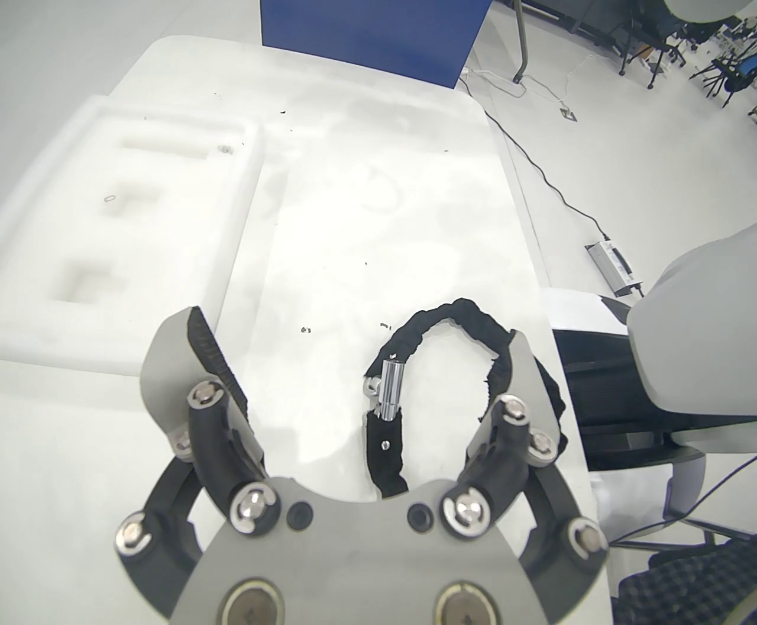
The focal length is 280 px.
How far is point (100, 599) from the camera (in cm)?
15.9
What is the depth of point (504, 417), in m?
0.084
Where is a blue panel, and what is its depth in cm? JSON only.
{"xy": [379, 36], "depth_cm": 49.8}
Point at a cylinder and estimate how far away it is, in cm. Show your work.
Position in the image: (390, 390)
Endpoints: (386, 421), (393, 358)
Size in pixels = √((393 - 386)² + (421 - 358)²) = 63 px
Real size ≈ 5.1 cm
Depth = focal length · real size / size in pixels = 280 · 5.1 / 63 = 22.7 cm
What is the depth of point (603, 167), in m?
1.756
